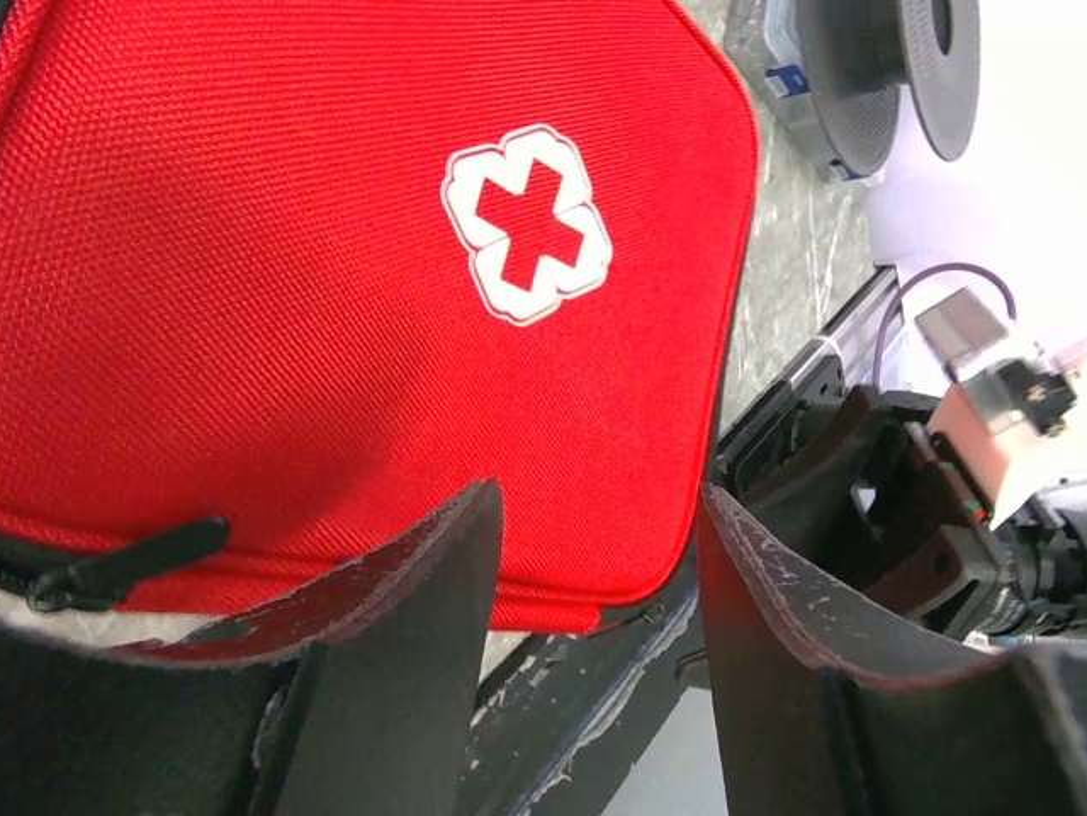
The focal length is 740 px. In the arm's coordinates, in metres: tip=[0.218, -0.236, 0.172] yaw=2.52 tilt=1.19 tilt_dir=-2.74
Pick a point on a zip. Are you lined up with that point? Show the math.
Zip: at (90, 582)
Spot straight below the gripper: (386, 481)
Offset right in the picture ≈ -0.066 m
Offset up in the picture ≈ -0.016 m
Picture right, in the arm's axes = (cos(yaw), sin(yaw)) = (cos(2.52), sin(2.52)) = (-0.813, 0.582)
Picture up, in the arm's axes = (-sin(yaw), cos(yaw)) = (-0.582, -0.813)
Move = offset right * picture right + offset up * picture up = -0.066 * (-0.813, 0.582) + (-0.016) * (-0.582, -0.813) = (0.063, -0.025) m
Target = tip + move = (0.218, -0.236) + (0.063, -0.025) = (0.281, -0.261) m
Length of the move = sqrt(0.063^2 + (-0.025)^2) = 0.068 m
Lined up (within 0.02 m)? 0.068 >= 0.02, so no
